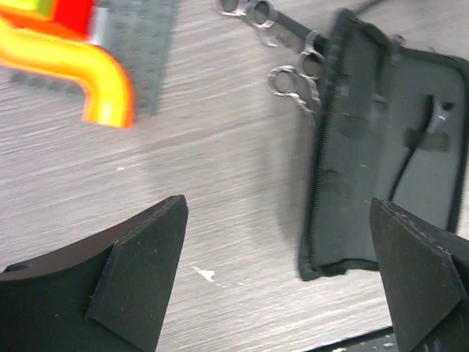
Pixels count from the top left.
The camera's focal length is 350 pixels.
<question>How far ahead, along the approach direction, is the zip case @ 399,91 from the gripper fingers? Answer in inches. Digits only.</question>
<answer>6.9</answer>
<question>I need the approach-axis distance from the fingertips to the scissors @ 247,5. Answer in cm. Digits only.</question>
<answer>23.2</answer>
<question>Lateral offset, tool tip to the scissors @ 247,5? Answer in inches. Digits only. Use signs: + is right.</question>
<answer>-1.2</answer>
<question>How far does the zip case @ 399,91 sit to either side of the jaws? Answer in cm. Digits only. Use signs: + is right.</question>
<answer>11.3</answer>
